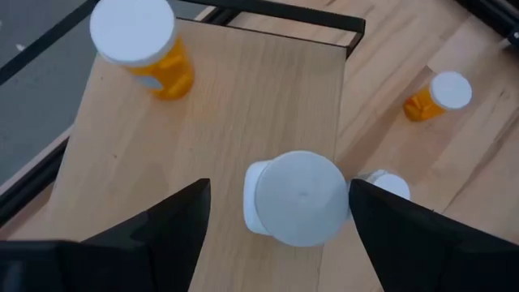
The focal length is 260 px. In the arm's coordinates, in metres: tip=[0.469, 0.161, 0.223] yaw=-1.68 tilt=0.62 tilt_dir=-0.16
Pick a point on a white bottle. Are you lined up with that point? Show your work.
White bottle: at (298, 198)
Where the gripper would land if lowered vertically: (285, 194)
Gap right in the picture ≈ 0.005 m
Gap up in the picture ≈ -0.001 m
Picture right, in the arm's axes = (cos(yaw), sin(yaw)) = (cos(-1.68), sin(-1.68)) = (-0.109, -0.994)
Picture up, in the arm's axes = (-sin(yaw), cos(yaw)) = (0.994, -0.109)
Move = gap right × picture right + gap up × picture up = 0.005 × (-0.109, -0.994) + (-0.001) × (0.994, -0.109) = (-0.002, -0.005) m
Target = tip + move = (0.469, 0.161) + (-0.002, -0.005) = (0.467, 0.156) m
Distance to move = √((-0.002)² + (-0.005)²) = 0.005 m
Lined up (within 0.02 m)? 0.005 < 0.02, so yes
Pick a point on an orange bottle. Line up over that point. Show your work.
Orange bottle: at (144, 47)
Where the gripper would land if lowered vertically: (285, 194)
Gap right in the picture ≈ -0.071 m
Gap up in the picture ≈ 0.077 m
Picture right, in the arm's axes = (cos(yaw), sin(yaw)) = (cos(-1.68), sin(-1.68)) = (-0.109, -0.994)
Picture up, in the arm's axes = (-sin(yaw), cos(yaw)) = (0.994, -0.109)
Move = gap right × picture right + gap up × picture up = -0.071 × (-0.109, -0.994) + 0.077 × (0.994, -0.109) = (0.084, 0.062) m
Target = tip + move = (0.469, 0.161) + (0.084, 0.062) = (0.553, 0.223) m
Distance to move = √(0.084² + 0.062²) = 0.104 m
Already lined up (within 0.02 m)? 0.104 ≥ 0.02, so no
